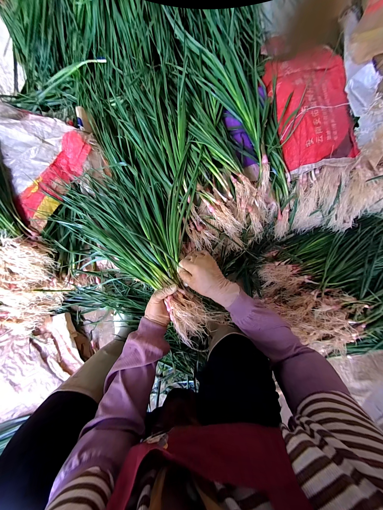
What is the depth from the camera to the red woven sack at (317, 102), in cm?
48.8
